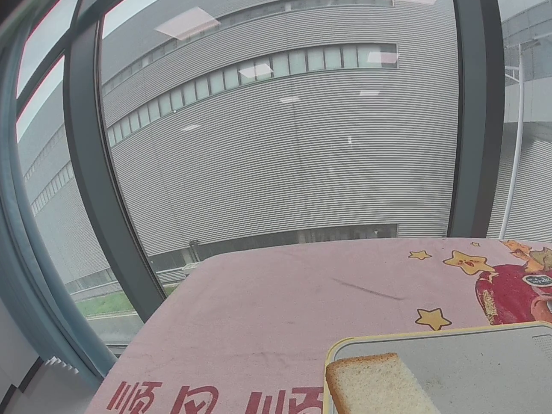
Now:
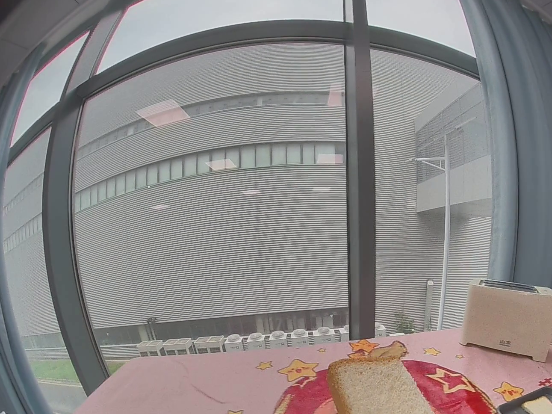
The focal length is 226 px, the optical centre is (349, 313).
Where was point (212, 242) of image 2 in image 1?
[246, 159]
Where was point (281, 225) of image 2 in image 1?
[323, 133]
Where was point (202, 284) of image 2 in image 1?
[237, 206]
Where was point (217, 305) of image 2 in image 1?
[255, 228]
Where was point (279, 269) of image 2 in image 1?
[323, 183]
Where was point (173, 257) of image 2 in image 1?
[204, 181]
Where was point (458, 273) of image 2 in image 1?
[530, 200]
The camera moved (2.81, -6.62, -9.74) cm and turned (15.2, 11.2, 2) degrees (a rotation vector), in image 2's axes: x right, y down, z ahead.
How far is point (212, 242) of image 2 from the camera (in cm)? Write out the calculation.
Same point in image 1: (246, 159)
Lens distortion: too large to triangulate
Depth: about 79.7 cm
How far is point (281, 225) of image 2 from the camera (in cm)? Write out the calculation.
Same point in image 1: (323, 133)
Lens distortion: too large to triangulate
Depth: about 83.5 cm
